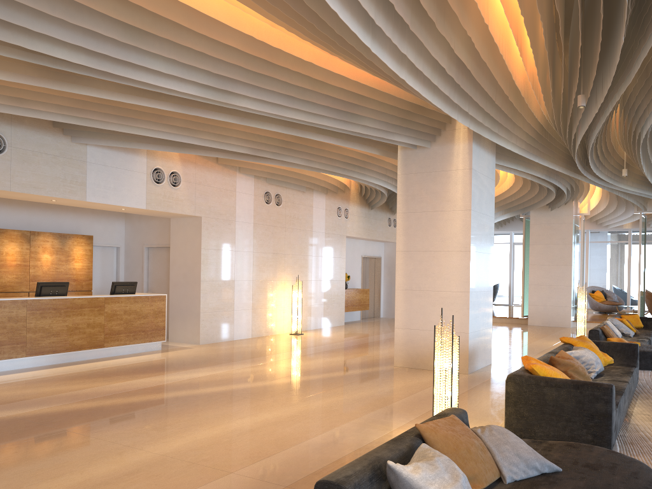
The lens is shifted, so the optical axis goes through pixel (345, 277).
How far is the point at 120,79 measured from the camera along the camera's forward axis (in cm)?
607

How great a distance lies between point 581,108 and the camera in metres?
7.19

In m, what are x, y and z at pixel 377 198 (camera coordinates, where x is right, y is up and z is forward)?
(0.91, 2.25, 16.29)

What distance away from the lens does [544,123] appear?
9.12 m

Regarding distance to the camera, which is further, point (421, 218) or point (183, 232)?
point (183, 232)

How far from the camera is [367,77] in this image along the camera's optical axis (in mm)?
7227

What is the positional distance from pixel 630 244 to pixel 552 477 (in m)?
22.1

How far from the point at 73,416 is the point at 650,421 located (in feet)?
19.4

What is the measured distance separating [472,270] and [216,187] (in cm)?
586

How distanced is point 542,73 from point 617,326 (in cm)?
632

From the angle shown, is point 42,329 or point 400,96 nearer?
point 400,96

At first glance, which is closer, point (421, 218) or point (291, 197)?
point (421, 218)

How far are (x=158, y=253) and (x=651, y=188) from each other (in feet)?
38.0

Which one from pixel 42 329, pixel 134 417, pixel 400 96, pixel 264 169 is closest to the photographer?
pixel 134 417

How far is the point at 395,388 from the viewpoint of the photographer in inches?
292

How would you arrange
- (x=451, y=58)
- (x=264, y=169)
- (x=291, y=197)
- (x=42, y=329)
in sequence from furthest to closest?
(x=291, y=197) → (x=264, y=169) → (x=42, y=329) → (x=451, y=58)

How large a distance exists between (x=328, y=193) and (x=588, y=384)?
11.4 meters

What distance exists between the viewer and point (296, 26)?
5.43 meters

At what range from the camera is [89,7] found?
5101 mm

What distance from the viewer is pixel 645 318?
13436mm

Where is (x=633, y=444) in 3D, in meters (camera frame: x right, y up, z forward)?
(2.57, -1.50, 5.04)

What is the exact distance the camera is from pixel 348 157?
434 inches

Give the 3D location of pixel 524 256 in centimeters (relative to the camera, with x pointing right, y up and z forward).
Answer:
(565, 64, 1784)
